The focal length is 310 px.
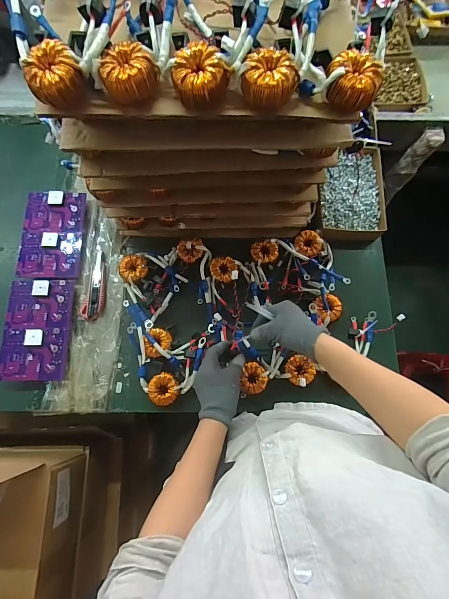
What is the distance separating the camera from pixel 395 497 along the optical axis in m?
0.262

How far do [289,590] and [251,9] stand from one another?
0.546 metres

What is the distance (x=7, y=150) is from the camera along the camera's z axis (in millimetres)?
758

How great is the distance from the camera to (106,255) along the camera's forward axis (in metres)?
0.672

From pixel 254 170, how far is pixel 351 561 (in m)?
0.463

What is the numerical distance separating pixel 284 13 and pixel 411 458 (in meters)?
0.542

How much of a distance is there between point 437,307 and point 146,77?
1638 mm

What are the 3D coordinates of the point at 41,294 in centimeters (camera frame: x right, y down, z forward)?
(-36.5, -1.0, 61.6)

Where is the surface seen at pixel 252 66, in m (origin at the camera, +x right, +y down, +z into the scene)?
(0.030, -0.257, 0.339)

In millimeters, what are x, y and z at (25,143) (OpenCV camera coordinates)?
(-500, -393, 775)

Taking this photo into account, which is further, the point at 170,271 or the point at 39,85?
the point at 170,271

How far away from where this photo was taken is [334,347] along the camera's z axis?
1.418ft

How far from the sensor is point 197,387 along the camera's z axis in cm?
51.4

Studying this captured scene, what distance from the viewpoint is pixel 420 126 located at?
78.0 centimetres

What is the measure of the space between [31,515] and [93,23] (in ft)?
2.314

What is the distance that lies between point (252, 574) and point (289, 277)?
0.498 metres

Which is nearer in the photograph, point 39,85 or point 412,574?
point 412,574

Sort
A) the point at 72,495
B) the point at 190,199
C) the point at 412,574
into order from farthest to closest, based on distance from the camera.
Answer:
the point at 72,495
the point at 190,199
the point at 412,574

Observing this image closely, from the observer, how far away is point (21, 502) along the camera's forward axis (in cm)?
51.0

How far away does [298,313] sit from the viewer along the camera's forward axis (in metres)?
0.492

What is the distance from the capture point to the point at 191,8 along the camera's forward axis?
1.223ft

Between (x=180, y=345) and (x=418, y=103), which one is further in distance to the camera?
(x=418, y=103)

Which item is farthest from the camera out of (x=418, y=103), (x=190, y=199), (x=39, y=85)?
(x=418, y=103)
